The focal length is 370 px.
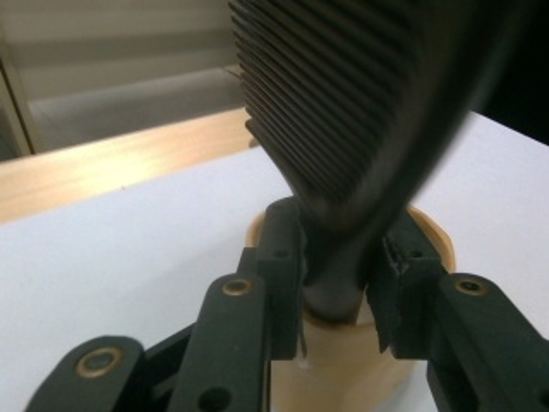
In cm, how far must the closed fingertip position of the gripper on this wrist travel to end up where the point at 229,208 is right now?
15.2

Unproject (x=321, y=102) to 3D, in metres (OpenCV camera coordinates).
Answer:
(0.009, -0.020, 0.071)

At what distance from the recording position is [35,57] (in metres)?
1.148

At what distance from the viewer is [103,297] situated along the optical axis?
19.5cm

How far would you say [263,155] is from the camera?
31.3 cm

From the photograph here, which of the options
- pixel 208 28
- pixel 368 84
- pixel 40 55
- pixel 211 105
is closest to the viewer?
pixel 368 84

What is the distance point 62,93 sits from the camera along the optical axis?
4.090 feet

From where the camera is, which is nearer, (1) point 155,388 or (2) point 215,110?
(1) point 155,388

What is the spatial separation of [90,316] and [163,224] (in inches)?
2.82

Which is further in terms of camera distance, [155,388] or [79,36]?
[79,36]

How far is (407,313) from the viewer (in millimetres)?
77

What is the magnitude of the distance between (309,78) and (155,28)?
4.693ft

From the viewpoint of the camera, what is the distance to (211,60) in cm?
151.7

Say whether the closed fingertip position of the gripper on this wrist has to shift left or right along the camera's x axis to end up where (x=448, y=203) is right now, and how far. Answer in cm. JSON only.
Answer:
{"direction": "right", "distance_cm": 12.2}

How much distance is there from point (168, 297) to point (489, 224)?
23.4cm

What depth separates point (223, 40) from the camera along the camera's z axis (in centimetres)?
149.6

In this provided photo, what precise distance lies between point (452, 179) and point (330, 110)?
28.5cm

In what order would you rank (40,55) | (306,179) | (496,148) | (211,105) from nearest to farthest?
(306,179) < (496,148) < (40,55) < (211,105)

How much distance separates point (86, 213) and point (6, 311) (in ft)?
0.241

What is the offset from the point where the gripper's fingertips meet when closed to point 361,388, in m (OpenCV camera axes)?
(0.012, 0.052, 0.006)

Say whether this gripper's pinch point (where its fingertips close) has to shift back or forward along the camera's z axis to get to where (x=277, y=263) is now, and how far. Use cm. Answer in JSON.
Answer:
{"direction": "back", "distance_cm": 3.5}

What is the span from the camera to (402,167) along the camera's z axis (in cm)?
6.4

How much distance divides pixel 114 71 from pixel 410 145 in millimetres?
1443

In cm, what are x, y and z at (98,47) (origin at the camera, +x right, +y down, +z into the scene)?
(-56.7, -51.4, 123.5)

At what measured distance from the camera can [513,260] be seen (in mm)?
245

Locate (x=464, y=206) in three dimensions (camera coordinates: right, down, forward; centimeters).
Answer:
(15.1, 0.1, 28.7)
